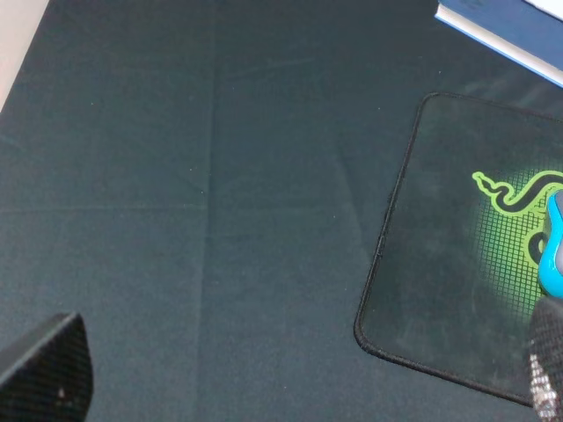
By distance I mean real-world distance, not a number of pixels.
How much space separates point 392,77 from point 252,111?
133mm

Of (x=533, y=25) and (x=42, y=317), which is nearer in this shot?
(x=42, y=317)

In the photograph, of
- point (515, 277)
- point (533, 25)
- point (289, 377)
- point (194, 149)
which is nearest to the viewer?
point (289, 377)

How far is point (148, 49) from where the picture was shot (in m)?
0.508

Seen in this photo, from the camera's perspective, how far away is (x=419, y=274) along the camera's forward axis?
38.3 centimetres

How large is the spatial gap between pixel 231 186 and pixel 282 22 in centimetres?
20.0

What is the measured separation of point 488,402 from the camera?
33.7cm

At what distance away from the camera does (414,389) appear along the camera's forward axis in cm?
34.1

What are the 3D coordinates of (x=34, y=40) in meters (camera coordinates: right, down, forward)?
(-0.235, -0.160, 0.515)

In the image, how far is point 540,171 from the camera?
1.410ft

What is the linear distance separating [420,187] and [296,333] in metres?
0.154

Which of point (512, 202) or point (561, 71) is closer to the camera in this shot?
point (512, 202)

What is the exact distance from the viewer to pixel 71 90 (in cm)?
48.1

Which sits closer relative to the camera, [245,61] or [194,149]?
[194,149]

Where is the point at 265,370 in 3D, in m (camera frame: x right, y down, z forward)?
(-0.010, 0.105, 0.348)

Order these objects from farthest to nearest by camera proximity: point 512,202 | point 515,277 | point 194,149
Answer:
point 194,149 → point 512,202 → point 515,277

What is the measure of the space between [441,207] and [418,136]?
7.1 cm

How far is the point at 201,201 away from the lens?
0.417 m

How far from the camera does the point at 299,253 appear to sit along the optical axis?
15.46 inches

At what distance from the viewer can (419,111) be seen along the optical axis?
0.465 meters

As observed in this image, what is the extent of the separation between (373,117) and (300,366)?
22.4 cm

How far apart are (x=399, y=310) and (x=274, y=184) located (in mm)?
137

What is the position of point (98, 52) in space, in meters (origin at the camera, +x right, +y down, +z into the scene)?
(-0.171, -0.147, 0.506)
